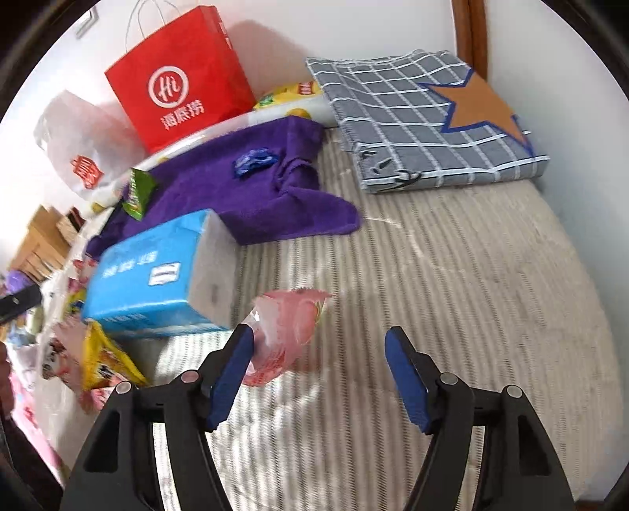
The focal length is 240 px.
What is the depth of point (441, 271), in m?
0.17
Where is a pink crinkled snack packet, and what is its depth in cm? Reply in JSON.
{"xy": [282, 320], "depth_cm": 12.2}
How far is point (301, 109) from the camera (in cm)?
29.8
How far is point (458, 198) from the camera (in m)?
0.21
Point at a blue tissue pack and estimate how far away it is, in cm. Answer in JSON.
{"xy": [167, 281], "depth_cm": 13.6}
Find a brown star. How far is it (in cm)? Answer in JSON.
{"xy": [477, 105], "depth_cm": 22.2}
